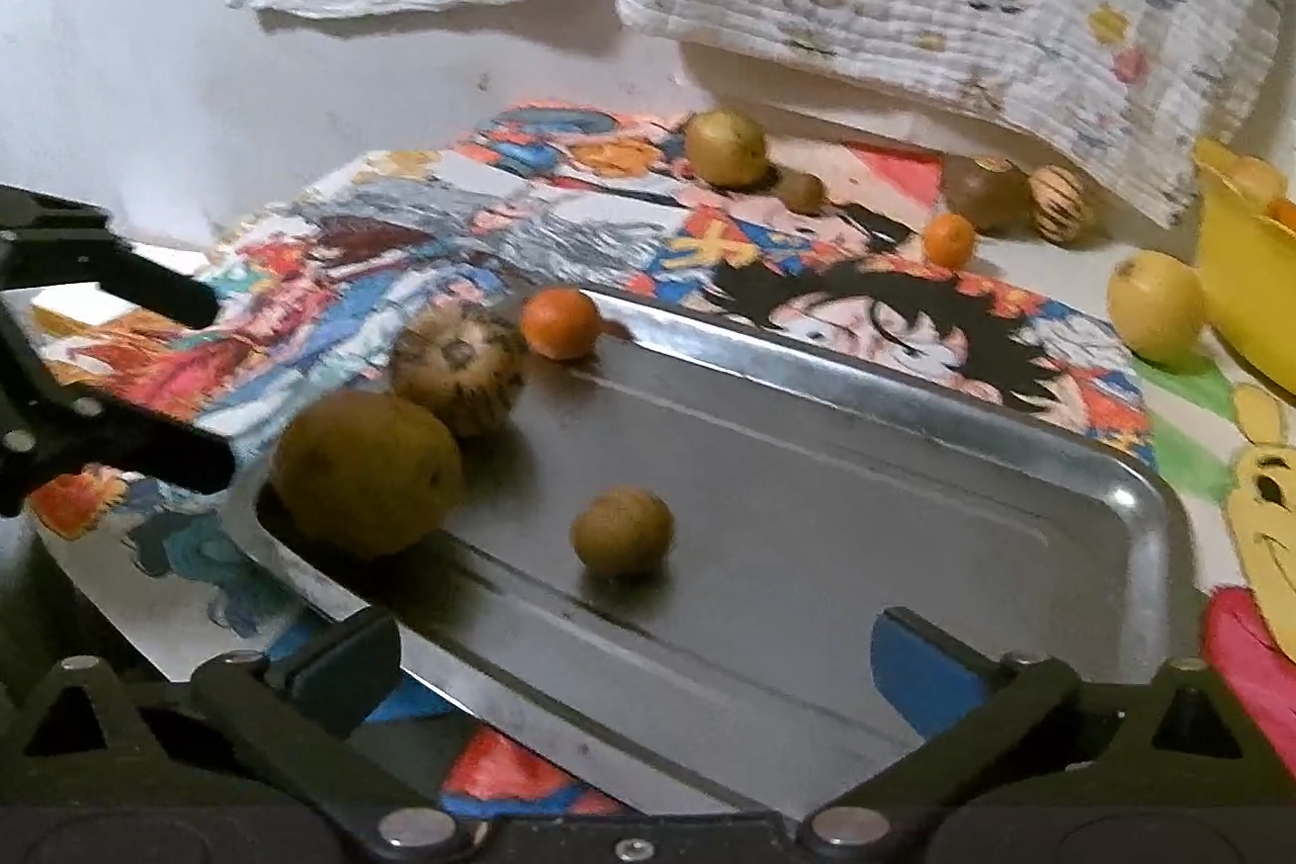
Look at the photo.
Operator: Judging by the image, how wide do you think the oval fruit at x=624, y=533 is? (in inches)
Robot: 1.2 inches
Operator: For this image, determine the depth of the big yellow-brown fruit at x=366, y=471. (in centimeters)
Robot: 19.4 centimeters
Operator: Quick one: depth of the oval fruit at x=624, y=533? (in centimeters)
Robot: 21.1 centimeters
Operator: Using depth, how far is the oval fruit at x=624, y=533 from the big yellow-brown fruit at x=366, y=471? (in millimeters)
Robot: 75 millimeters
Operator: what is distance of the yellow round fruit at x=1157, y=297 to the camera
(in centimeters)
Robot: 29.8 centimeters
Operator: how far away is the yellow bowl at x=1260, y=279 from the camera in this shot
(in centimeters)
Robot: 28.1 centimeters
